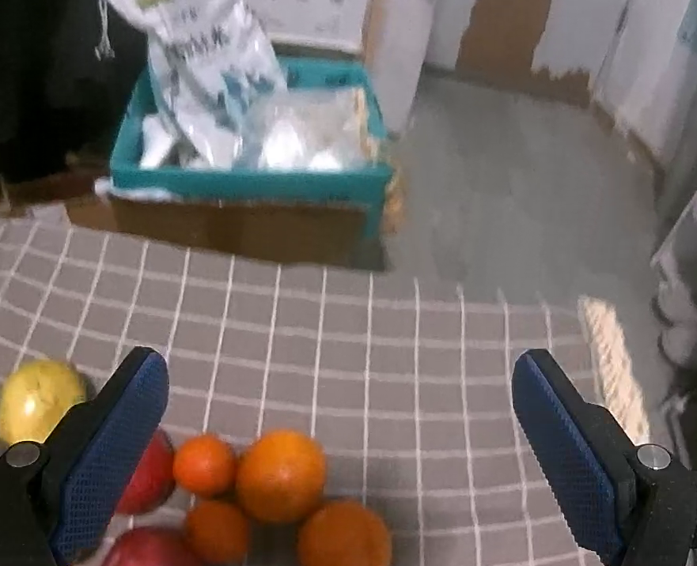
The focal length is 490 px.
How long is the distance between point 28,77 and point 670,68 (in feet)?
5.86

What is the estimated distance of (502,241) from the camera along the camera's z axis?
1088 millimetres

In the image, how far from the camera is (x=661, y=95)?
1343 millimetres

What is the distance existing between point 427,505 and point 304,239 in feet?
1.32

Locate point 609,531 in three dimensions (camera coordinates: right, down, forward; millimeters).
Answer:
(42, 42, 65)

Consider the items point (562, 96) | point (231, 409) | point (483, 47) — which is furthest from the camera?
point (562, 96)

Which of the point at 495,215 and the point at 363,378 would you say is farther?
the point at 495,215

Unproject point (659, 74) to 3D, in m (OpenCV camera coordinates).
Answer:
(1.089, -0.687, 1.328)

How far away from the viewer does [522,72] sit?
1601 mm

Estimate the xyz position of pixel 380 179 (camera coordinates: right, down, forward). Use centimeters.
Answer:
(3.9, -12.6, 58.3)

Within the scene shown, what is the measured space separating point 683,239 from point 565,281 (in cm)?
35.7

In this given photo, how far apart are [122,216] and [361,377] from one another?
388 mm

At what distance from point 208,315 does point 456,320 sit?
0.696 ft

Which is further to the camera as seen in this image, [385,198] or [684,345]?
[684,345]

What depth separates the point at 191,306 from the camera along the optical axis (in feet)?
1.31

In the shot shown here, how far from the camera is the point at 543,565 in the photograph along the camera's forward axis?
298 mm

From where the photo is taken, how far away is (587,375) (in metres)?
0.39

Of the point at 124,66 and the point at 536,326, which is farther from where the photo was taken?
the point at 124,66

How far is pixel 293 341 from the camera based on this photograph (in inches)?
15.75

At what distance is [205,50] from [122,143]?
0.16m

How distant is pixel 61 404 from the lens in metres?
0.28

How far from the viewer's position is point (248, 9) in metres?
0.61

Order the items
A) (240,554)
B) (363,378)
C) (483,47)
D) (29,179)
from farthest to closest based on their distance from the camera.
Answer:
(483,47)
(29,179)
(363,378)
(240,554)
